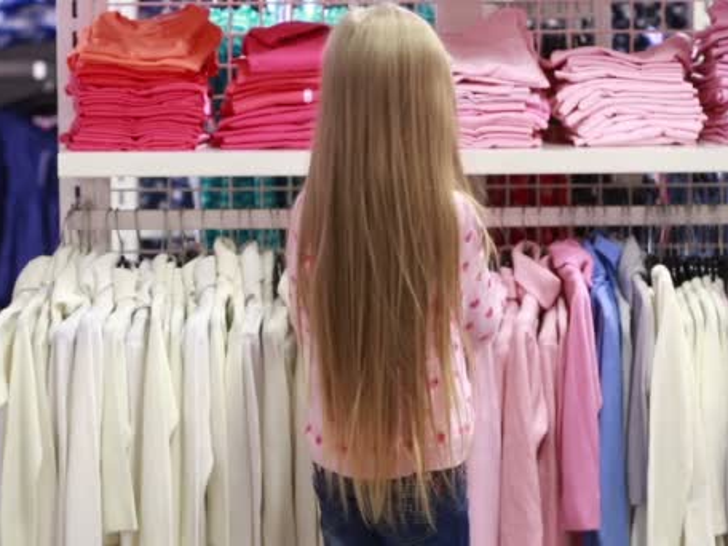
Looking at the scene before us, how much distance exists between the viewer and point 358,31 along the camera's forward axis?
2162 mm

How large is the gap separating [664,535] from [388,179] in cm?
102

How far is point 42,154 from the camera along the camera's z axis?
5.62m

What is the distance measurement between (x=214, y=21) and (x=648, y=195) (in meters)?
1.20

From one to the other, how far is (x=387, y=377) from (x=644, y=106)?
1047 millimetres

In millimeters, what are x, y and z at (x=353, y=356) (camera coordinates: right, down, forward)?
(-17, 137, 2248)

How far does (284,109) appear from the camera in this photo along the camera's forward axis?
2922mm

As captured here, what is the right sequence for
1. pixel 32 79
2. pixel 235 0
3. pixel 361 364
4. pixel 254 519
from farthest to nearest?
1. pixel 32 79
2. pixel 235 0
3. pixel 254 519
4. pixel 361 364

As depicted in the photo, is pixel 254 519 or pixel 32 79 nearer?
pixel 254 519

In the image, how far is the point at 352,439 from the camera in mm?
2268

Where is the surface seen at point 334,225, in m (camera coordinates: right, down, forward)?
(-0.05, -0.08, 2.23)

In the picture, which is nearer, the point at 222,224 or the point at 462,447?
the point at 462,447

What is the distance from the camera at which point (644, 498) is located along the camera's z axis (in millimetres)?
2768

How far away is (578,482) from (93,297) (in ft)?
3.41

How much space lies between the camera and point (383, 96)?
2167 mm

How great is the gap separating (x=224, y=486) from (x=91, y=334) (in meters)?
0.39

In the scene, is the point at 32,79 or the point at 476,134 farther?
the point at 32,79

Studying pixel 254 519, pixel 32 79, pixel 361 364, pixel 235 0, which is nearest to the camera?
pixel 361 364

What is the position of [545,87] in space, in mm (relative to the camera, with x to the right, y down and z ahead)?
(389, -400, 2964)

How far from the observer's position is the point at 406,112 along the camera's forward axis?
2.18m

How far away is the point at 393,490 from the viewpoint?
2.29 meters

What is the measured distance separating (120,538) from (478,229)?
971mm

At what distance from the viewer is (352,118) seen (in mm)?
2180
